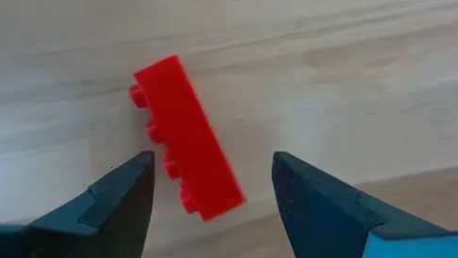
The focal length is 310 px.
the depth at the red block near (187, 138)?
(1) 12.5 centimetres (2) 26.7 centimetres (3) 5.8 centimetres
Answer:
1
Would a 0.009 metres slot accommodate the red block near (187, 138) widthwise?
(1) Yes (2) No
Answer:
2
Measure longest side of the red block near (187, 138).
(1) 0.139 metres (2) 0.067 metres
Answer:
2
